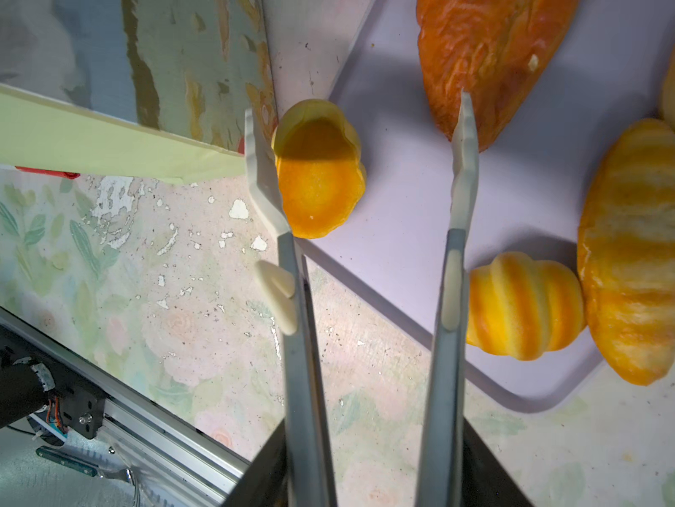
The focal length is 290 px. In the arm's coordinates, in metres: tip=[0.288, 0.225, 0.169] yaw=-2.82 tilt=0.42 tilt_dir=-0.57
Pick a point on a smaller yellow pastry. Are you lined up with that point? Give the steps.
Smaller yellow pastry: pixel (526, 303)
Going straight down, the gripper lands at: (415, 302)
Error right in the picture ≈ 0.072 m
Error up in the picture ≈ 0.017 m
Picture right, in the arm's axes = (cos(yaw), sin(yaw)) = (cos(-2.82), sin(-2.82)) = (-0.949, -0.316)
Picture up, in the arm's axes = (-sin(yaw), cos(yaw)) = (0.316, -0.949)
Move = error right * picture right + error up * picture up = 0.072 * (-0.949, -0.316) + 0.017 * (0.316, -0.949) = (-0.063, -0.039) m
Target = tip + move = (0.288, 0.225) + (-0.063, -0.039) = (0.225, 0.186) m
Distance to move = sqrt((-0.063)^2 + (-0.039)^2) = 0.074 m
Lined up (within 0.02 m)? 0.074 >= 0.02, so no
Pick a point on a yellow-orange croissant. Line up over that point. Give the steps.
Yellow-orange croissant: pixel (655, 249)
Going straight down, the gripper lands at: (415, 302)
Error right in the picture ≈ 0.127 m
Error up in the picture ≈ 0.050 m
Picture right, in the arm's axes = (cos(yaw), sin(yaw)) = (cos(-2.82), sin(-2.82)) = (-0.949, -0.316)
Picture up, in the arm's axes = (-sin(yaw), cos(yaw)) = (0.316, -0.949)
Move = error right * picture right + error up * picture up = 0.127 * (-0.949, -0.316) + 0.050 * (0.316, -0.949) = (-0.105, -0.088) m
Target = tip + move = (0.288, 0.225) + (-0.105, -0.088) = (0.183, 0.137) m
Distance to move = sqrt((-0.105)^2 + (-0.088)^2) = 0.137 m
Lined up already (within 0.02 m)? 0.137 >= 0.02, so no
